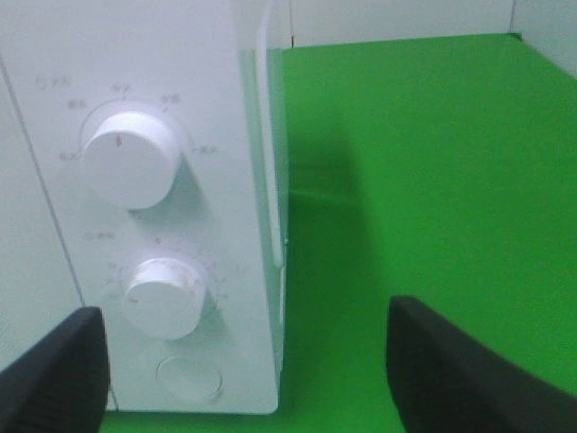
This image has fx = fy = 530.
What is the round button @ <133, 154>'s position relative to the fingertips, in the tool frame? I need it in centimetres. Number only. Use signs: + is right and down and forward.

[-3.9, -1.5, 9.7]

